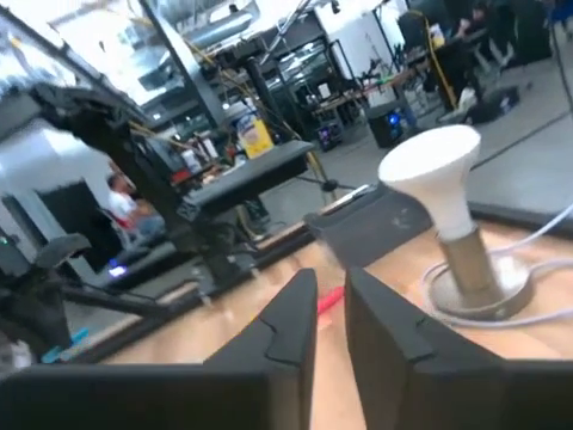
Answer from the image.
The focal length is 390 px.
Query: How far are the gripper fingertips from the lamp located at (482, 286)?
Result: about 322 millimetres
